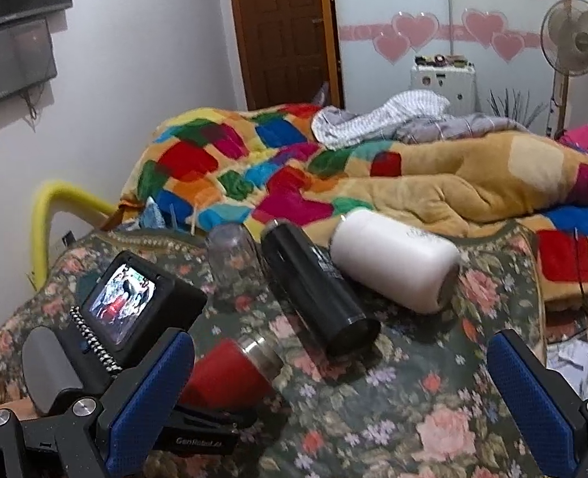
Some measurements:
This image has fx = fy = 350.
(1) From this vantage point, how far off is the spot at column 489, row 378 in centimetres?
Solution: around 28.3cm
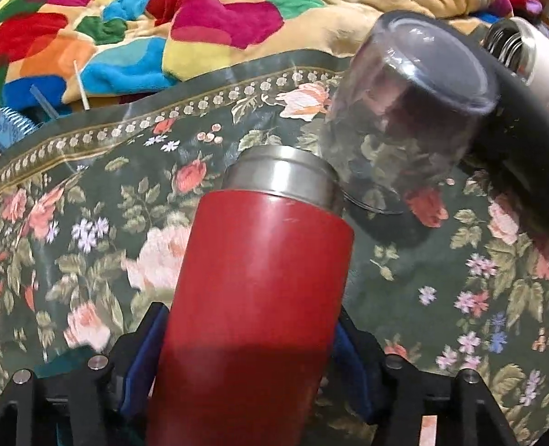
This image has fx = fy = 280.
(2) From this vantage point, how far off is the spot at column 80, row 226 in centimetres?
Solution: around 14.7cm
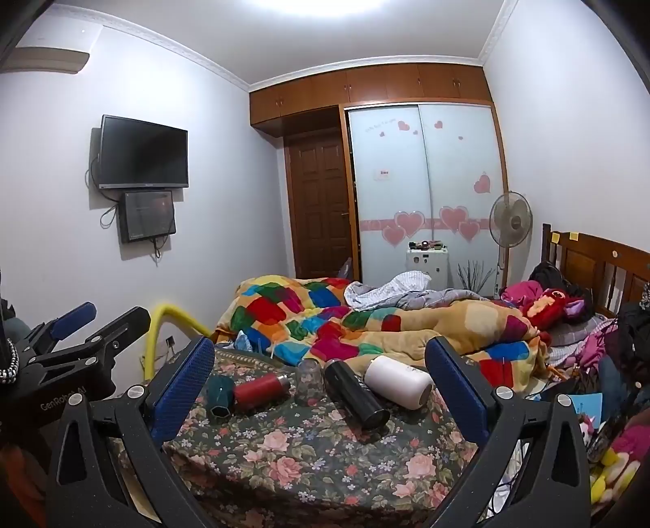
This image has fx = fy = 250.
(3) From this vantage point, how far off is the spot at column 393, row 319 in centimetres?
Solution: around 96.1cm
